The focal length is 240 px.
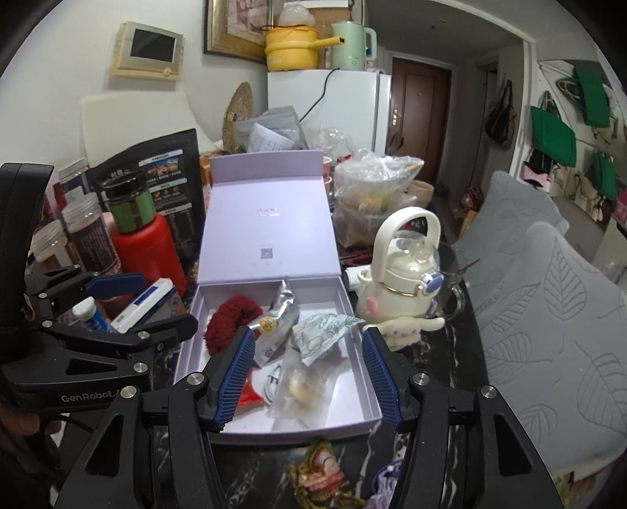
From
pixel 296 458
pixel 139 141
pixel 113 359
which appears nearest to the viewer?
pixel 113 359

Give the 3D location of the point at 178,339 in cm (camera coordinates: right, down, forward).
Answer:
(-7.9, 4.4, 12.6)

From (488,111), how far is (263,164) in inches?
113.75

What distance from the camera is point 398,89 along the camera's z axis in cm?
266.7

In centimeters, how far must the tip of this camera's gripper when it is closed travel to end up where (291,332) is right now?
18.8

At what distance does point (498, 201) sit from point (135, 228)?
1.00 m

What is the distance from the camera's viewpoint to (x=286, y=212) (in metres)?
0.41

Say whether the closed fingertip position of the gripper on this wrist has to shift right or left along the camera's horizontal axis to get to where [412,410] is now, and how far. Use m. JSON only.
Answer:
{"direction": "right", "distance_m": 0.033}

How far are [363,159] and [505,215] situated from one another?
568mm

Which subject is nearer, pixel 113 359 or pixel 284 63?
pixel 113 359

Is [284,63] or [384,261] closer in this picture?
[384,261]

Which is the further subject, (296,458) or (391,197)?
(391,197)

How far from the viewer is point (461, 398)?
0.06m

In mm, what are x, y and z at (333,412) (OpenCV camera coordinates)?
(30, 174, 251)

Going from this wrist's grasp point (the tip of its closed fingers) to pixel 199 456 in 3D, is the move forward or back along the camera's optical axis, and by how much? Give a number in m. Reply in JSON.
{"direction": "back", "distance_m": 0.085}

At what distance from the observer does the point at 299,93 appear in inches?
31.10

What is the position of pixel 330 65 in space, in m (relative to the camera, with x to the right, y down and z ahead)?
(0.098, -0.905, 0.803)

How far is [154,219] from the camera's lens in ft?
1.03

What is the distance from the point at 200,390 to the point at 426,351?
0.34 m

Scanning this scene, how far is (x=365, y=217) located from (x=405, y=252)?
24.0 cm

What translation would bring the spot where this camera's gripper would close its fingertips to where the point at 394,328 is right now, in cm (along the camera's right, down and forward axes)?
(9.6, 3.2, 12.4)

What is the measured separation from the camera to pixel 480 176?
6.941 feet

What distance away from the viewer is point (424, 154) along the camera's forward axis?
3.15m

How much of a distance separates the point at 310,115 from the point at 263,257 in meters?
0.77

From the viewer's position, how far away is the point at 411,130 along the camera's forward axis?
3.00 m

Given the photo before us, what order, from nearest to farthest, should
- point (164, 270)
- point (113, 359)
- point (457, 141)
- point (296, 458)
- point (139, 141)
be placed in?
point (113, 359) → point (296, 458) → point (164, 270) → point (139, 141) → point (457, 141)

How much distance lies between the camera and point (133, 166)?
32.1 cm
